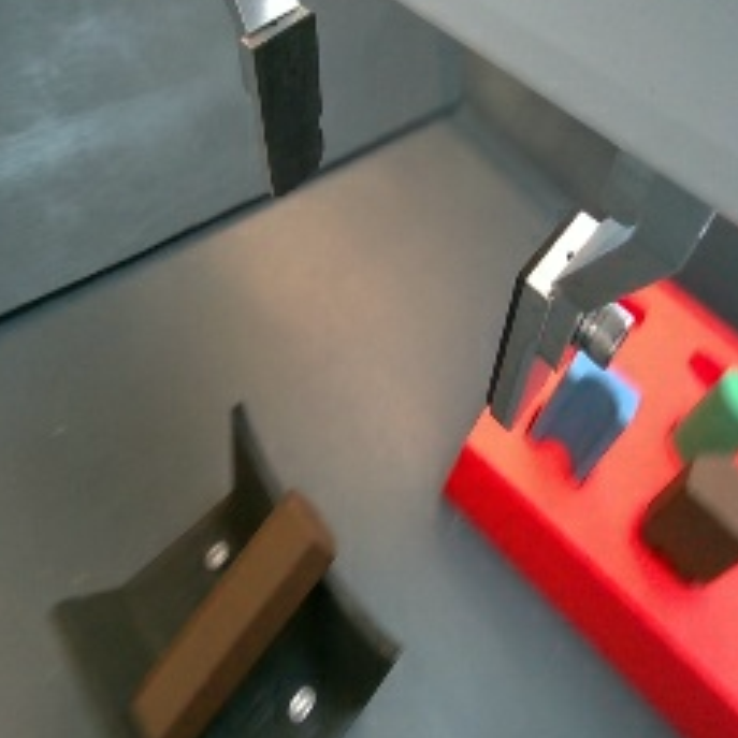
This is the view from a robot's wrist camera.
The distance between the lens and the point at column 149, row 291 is 36.9 centimeters.
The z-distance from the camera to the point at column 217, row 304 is 37.6 centimeters.
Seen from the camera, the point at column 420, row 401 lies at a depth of 37.3 centimeters.
